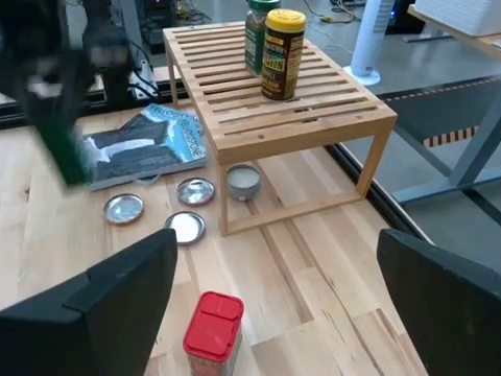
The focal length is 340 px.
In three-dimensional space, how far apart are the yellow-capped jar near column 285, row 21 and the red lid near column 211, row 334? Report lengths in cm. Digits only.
35.6
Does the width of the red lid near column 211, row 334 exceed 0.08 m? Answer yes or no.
no
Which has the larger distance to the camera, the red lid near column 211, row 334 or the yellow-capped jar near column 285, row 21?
yellow-capped jar
